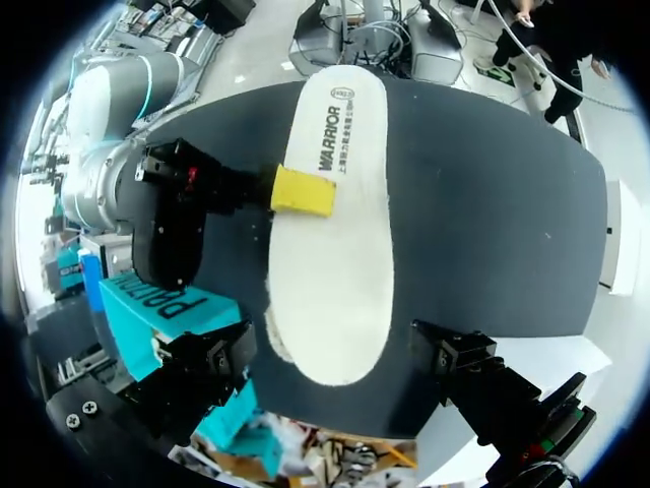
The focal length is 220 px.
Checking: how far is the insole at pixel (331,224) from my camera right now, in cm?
13.4 cm.
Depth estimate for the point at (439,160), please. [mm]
247 mm.
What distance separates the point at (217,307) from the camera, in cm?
31.9 cm.
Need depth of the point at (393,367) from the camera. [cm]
30.6 cm.
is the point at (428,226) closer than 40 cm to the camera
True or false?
True.
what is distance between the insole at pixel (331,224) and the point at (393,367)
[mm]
291 mm.
